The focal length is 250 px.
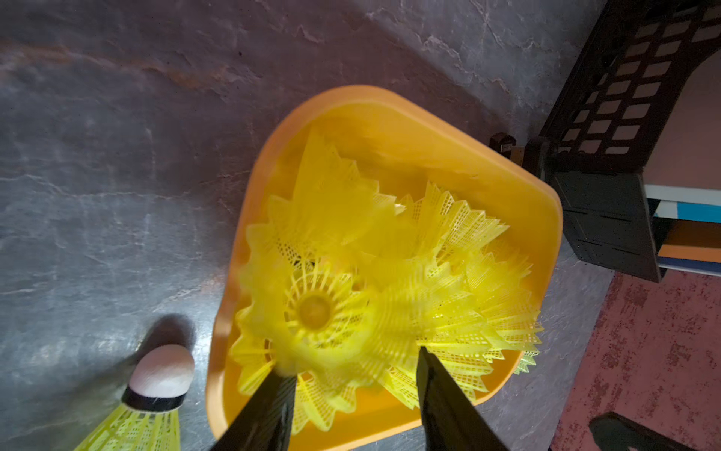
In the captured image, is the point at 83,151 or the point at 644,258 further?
the point at 644,258

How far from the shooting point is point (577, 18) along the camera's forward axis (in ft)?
0.87

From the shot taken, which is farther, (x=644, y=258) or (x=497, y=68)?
(x=644, y=258)

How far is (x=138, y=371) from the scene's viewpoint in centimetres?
12.2

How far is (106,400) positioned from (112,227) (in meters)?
0.09

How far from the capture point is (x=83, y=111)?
106 mm

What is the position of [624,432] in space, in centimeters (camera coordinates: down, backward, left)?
(10.2, -13.1, -13.9)

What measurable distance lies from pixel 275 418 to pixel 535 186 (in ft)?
0.62

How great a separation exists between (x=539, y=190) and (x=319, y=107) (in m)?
0.17

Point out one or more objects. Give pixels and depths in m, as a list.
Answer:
- storage box (389,98): 0.101 m

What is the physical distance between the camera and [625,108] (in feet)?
0.75

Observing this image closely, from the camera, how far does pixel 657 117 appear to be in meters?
0.21

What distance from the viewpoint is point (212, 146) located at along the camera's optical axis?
0.431 ft

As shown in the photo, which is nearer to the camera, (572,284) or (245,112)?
(245,112)

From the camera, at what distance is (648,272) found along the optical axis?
0.32 meters

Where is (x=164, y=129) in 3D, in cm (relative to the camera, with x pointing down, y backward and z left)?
(-4.2, -12.0, 9.2)

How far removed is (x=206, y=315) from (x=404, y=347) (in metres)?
0.12

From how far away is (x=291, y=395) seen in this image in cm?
8.8
